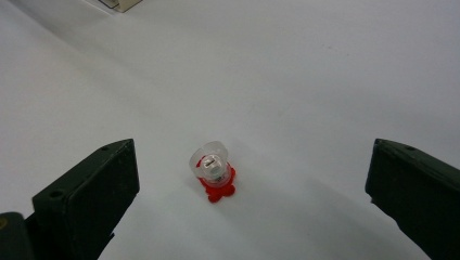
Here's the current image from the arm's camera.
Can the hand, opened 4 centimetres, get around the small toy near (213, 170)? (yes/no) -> Yes.
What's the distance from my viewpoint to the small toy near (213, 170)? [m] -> 0.122 metres.
